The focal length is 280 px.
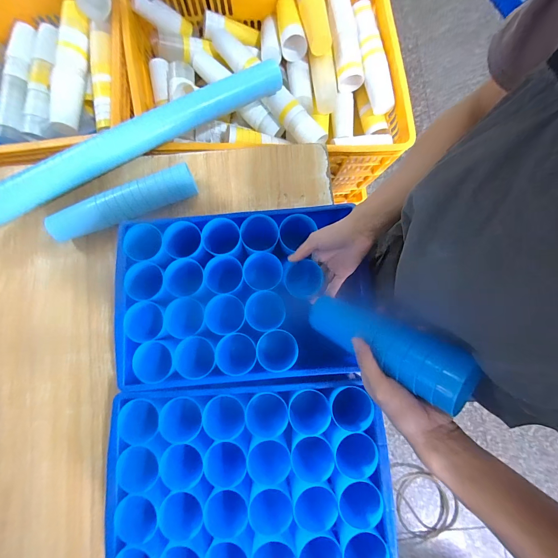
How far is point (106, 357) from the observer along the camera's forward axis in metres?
0.53

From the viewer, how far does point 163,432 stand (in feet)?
1.35

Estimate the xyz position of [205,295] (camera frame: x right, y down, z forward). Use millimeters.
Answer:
(-117, 27, 442)

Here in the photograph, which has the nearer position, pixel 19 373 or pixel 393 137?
pixel 19 373

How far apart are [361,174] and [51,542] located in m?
1.03

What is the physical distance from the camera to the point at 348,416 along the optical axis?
1.583 feet

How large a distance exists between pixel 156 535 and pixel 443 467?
0.39 meters

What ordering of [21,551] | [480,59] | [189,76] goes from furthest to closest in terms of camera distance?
[480,59] → [189,76] → [21,551]

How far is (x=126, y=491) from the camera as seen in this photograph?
396mm

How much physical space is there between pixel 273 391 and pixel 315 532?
0.19 m

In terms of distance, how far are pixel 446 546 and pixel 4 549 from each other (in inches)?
56.20

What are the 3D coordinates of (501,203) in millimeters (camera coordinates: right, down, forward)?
(155, -53, 194)

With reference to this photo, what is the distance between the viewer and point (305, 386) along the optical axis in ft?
1.39

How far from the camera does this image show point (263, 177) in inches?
23.23

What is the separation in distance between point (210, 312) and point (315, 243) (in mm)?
195

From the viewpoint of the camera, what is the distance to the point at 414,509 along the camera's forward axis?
1148 millimetres

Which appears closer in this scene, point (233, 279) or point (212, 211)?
point (233, 279)

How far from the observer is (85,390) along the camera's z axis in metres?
0.53

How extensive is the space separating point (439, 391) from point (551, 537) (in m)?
0.13

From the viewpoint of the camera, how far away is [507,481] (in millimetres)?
252

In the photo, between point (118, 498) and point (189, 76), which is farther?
point (189, 76)

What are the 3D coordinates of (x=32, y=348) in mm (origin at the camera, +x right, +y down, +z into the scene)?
(-474, 133, 538)

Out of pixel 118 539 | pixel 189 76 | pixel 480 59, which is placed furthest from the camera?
pixel 480 59
